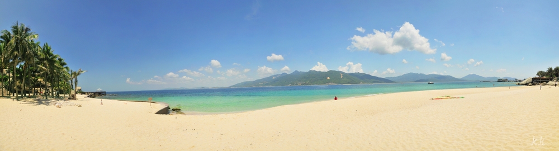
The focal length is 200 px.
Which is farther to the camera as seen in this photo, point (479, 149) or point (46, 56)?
point (46, 56)

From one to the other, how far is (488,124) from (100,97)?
309 feet

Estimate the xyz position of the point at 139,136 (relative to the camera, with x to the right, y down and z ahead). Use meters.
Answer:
(-6.39, 2.79, 9.01)

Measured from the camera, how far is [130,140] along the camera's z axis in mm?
8383

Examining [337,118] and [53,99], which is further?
[53,99]

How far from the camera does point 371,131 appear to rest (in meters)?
8.66

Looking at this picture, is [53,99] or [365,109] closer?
[365,109]

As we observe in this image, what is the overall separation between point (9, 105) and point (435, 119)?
29.2 m

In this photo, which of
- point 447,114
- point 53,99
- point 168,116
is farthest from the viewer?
point 53,99

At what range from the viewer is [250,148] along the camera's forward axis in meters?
7.32

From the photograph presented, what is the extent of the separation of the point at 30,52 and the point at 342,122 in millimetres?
28608

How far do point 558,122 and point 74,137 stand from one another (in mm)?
19364

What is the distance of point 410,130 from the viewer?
8469mm

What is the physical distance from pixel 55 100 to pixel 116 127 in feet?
75.5

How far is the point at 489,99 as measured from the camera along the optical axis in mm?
16891

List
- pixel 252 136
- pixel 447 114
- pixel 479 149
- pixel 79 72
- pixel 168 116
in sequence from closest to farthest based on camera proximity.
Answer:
pixel 479 149, pixel 252 136, pixel 447 114, pixel 168 116, pixel 79 72

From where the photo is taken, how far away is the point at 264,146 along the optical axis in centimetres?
751

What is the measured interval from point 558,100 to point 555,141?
10.5 meters

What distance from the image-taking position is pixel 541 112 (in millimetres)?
9422

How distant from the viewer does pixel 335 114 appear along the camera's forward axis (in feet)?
45.3

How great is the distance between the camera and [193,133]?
31.6 ft

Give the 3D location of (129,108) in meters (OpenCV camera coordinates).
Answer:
(-14.36, 3.18, 18.88)

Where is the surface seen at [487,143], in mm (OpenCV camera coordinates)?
(6610, 2162, 6281)
